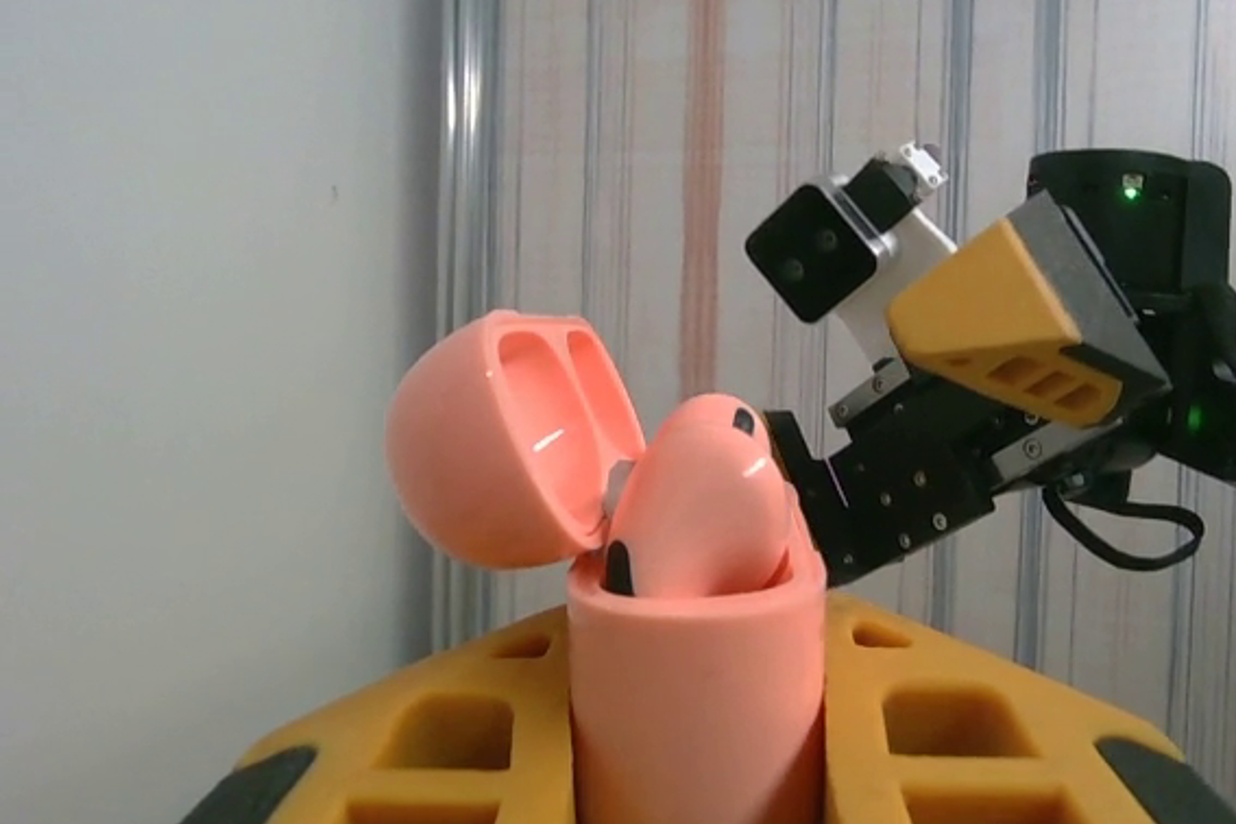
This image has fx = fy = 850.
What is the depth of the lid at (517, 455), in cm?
7.2
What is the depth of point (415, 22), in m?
0.876
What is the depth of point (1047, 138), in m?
0.701
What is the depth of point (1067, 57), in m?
0.696
